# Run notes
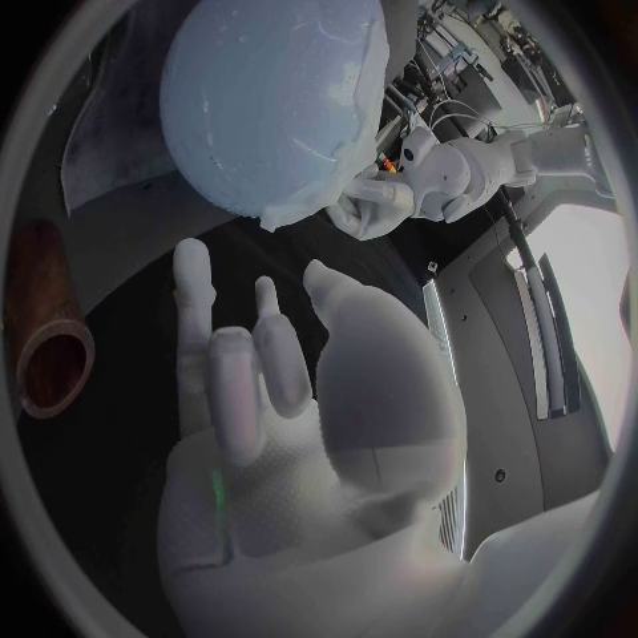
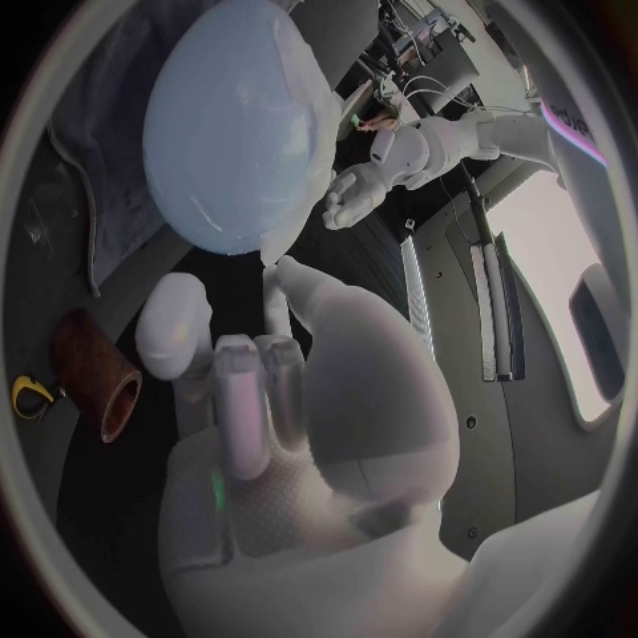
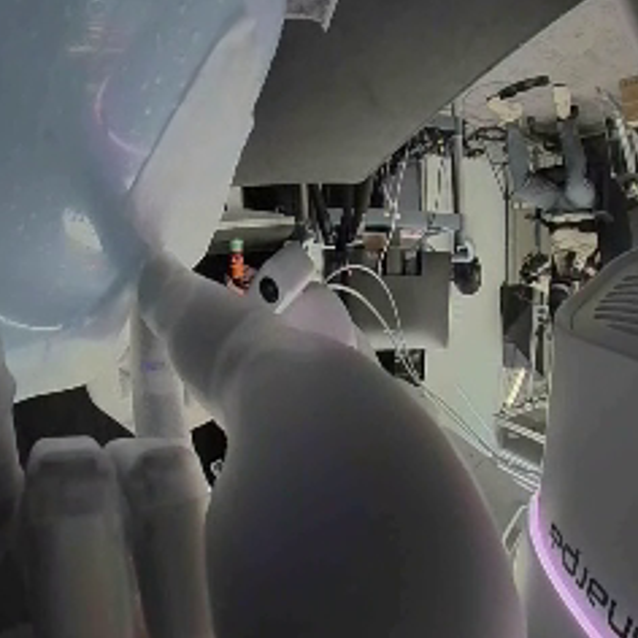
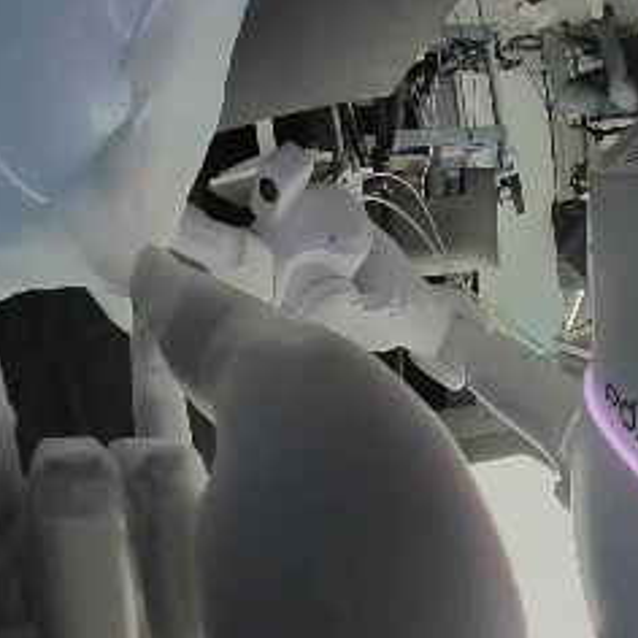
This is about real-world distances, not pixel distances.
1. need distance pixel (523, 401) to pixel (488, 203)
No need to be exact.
112 centimeters
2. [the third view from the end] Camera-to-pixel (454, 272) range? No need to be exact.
159 centimeters
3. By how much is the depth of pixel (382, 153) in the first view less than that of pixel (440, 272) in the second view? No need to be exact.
36 centimeters
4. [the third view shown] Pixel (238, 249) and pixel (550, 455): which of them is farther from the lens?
Pixel (238, 249)
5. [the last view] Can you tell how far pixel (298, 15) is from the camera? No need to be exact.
36 centimeters
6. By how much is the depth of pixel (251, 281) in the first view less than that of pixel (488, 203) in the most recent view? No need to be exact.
76 centimeters
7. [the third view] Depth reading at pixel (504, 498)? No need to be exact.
48 centimeters
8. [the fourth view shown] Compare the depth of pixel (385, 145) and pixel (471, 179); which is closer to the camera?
Pixel (385, 145)
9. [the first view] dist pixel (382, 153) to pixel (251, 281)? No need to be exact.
164 centimeters
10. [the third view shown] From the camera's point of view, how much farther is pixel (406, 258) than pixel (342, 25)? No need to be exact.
126 centimeters
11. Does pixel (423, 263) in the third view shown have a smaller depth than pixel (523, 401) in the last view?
No
